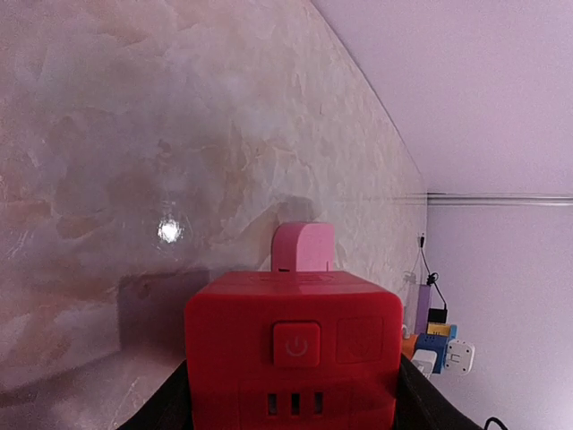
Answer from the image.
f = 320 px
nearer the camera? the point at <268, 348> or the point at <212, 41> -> the point at <268, 348>
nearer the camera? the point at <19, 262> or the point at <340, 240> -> the point at <19, 262>
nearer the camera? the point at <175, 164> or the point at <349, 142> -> the point at <175, 164>
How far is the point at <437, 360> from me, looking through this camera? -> It's roughly 19.5 in from the lens.
